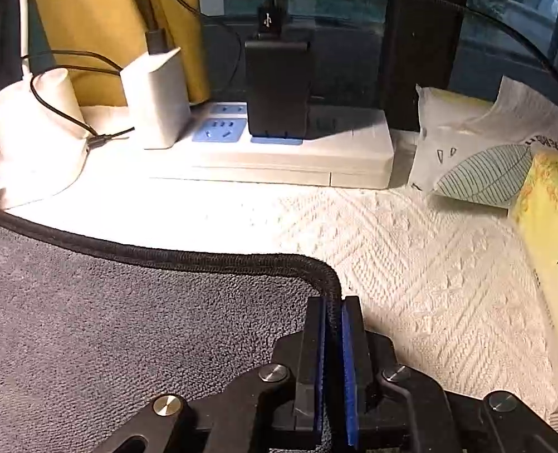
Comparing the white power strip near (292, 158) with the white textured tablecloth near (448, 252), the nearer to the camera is the white textured tablecloth.
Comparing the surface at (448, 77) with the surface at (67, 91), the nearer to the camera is the surface at (67, 91).
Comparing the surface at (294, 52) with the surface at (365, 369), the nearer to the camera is the surface at (365, 369).
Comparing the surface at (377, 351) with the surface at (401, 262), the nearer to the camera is the surface at (377, 351).
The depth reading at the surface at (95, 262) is 17.4 centimetres.
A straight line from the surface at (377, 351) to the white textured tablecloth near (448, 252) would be 11.3 centimetres long.
